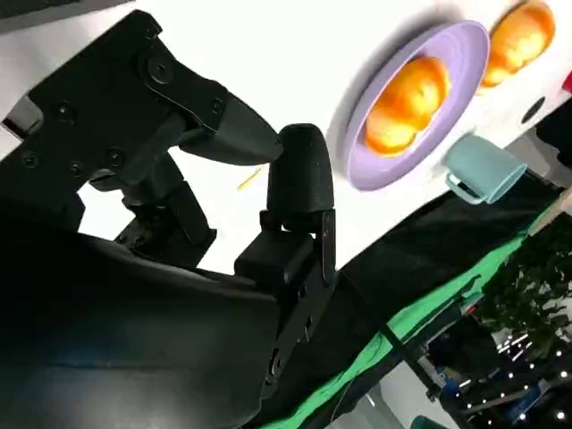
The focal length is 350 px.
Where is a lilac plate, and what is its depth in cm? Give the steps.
Location: (459, 44)
Edges: (346, 170), (485, 30)
Span in the image = sqrt((485 - 346)^2 + (170 - 30)^2) = 197 px
Real span ≈ 18.1 cm
Distance = focal length * real span / span in the image = 350 * 18.1 / 197 = 32.2 cm
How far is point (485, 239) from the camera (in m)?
1.013
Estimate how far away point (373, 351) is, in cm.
92.5
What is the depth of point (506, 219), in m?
1.048
